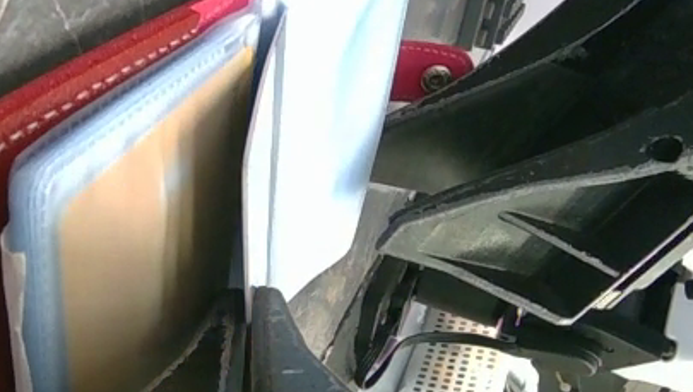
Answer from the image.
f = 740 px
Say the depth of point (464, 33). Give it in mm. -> 438 mm
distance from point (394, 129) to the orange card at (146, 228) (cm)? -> 12.7 cm
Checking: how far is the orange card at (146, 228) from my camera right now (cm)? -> 9.9 cm
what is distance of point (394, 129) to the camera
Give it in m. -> 0.218 m
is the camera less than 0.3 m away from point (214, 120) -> yes
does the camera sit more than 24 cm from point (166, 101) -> no
